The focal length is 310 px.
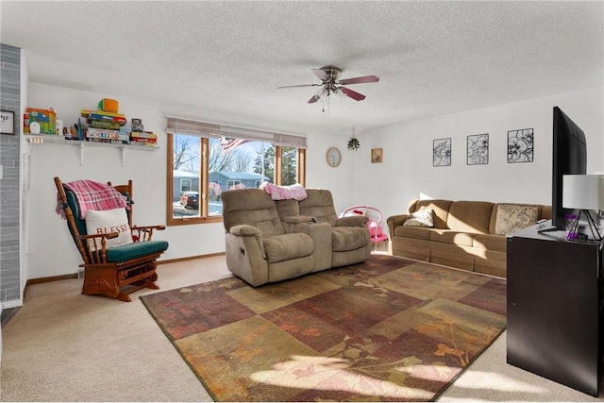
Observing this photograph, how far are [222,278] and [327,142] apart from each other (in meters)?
3.71

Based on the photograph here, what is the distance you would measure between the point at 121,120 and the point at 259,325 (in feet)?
9.97

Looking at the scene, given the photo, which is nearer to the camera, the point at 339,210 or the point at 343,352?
the point at 343,352

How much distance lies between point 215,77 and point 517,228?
4.09 metres

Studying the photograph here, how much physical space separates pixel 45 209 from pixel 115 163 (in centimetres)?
92

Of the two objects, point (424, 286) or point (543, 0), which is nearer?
point (543, 0)

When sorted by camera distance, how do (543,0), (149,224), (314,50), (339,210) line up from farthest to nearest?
(339,210) > (149,224) > (314,50) > (543,0)

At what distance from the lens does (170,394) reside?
161cm

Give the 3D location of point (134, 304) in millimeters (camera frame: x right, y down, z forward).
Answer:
(-1528, 938, 2834)

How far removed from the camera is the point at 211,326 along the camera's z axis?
238 centimetres

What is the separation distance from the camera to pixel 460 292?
3.17 metres

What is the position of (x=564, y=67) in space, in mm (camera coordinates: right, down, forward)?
(2588, -1319, 3059)

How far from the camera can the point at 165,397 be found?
158 centimetres

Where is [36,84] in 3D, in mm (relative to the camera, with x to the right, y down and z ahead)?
(-3023, -1332, 3535)

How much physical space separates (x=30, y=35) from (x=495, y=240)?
511cm

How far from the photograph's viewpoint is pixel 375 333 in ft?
7.40

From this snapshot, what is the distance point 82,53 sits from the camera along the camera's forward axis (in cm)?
279

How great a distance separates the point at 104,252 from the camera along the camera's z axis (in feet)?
9.49

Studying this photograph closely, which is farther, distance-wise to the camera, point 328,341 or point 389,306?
point 389,306

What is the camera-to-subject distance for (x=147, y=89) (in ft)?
12.4

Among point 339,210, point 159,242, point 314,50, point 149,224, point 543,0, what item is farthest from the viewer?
point 339,210

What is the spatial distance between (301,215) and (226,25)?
2617mm

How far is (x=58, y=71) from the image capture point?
3.22 meters
